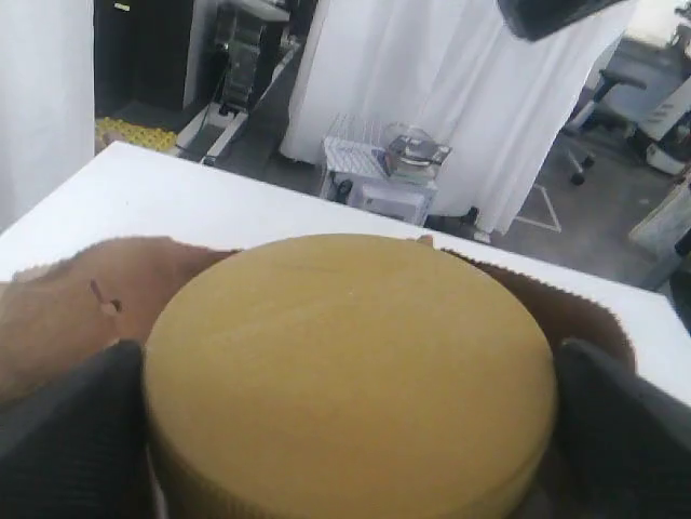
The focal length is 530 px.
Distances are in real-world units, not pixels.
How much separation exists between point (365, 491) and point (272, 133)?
2.330 m

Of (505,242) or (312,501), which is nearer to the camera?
(312,501)

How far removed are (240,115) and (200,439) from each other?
237.3 cm

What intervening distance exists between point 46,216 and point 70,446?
516mm

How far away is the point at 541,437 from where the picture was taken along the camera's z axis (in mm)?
83

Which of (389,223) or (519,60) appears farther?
(519,60)

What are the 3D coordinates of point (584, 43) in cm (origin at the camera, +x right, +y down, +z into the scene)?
(76.5, -60.9, 171.0)

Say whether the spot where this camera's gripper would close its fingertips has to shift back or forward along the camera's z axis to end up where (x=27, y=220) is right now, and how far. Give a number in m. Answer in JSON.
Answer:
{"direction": "forward", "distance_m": 0.404}

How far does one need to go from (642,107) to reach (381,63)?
2.078 metres

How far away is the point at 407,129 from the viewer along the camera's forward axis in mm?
2000

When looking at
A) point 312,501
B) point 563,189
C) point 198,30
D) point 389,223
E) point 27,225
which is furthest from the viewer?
point 563,189

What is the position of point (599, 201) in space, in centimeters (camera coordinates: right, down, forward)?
(133.1, -17.5, 279.4)

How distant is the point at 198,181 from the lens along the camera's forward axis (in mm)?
656

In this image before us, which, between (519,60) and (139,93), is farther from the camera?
(139,93)

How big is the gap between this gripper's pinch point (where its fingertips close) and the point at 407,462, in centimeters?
4.3

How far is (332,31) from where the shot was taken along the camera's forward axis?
194.2 cm

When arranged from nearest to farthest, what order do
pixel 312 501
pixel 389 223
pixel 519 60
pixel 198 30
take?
pixel 312 501, pixel 389 223, pixel 519 60, pixel 198 30

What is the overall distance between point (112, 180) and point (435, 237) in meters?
0.402

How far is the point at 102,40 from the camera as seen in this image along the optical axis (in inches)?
75.95

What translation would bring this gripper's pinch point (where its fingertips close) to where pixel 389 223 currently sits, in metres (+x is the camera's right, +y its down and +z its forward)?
(0.057, -0.048, 0.576)

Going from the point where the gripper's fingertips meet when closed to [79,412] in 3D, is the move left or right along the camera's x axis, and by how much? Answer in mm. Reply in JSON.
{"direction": "left", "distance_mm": 45}

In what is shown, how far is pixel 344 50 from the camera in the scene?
1961 mm

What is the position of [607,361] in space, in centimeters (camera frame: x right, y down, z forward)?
(5.0, 2.4, 10.2)

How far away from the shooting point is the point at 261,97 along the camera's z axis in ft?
8.435

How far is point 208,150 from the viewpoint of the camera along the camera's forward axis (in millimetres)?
2020

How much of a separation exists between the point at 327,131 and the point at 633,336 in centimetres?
163.2

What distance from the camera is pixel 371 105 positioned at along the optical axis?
6.665 feet
